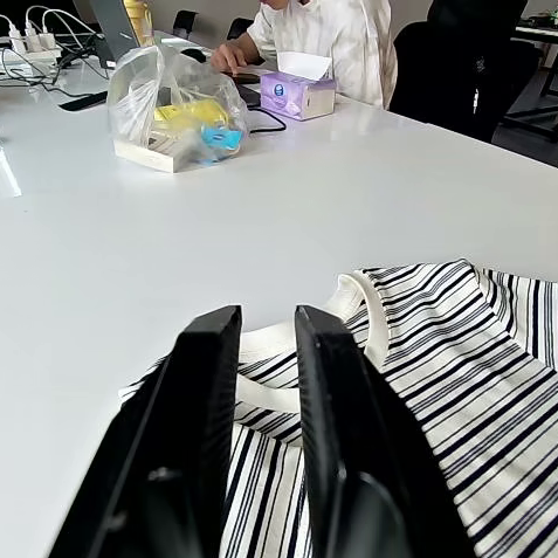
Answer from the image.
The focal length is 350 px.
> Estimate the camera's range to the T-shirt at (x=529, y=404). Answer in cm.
About 23 cm
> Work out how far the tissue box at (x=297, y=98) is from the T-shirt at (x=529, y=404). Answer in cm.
About 64 cm
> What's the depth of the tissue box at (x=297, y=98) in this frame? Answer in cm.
About 67 cm
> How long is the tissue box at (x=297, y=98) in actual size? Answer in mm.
About 146 mm
